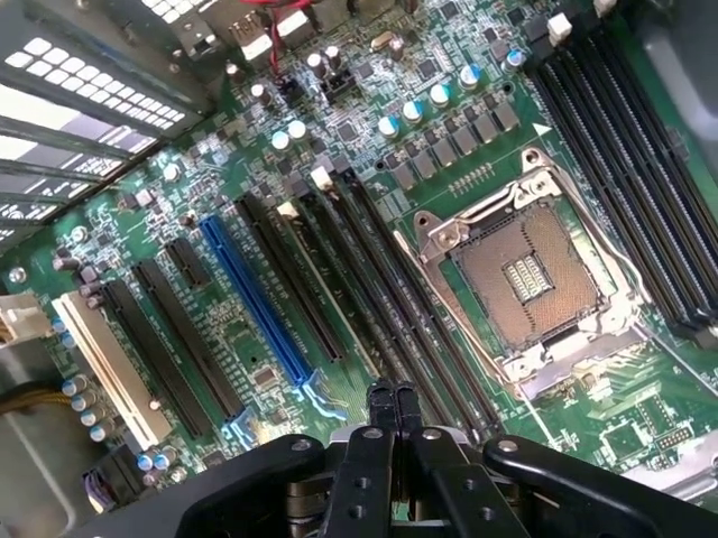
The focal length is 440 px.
Seen from the camera, the open socket at (522, 281) lies at a depth of 20cm.
The picture puts the spot at pixel (542, 423) at a depth of 21cm.
The spot at pixel (155, 359) lies at roughly 22cm from the camera.
The camera sees the spot at pixel (392, 359) at a depth of 21cm.
The camera is separated from the spot at pixel (126, 114) by 17cm.
From the viewpoint of this photo, the spot at pixel (268, 103) is 21cm away.
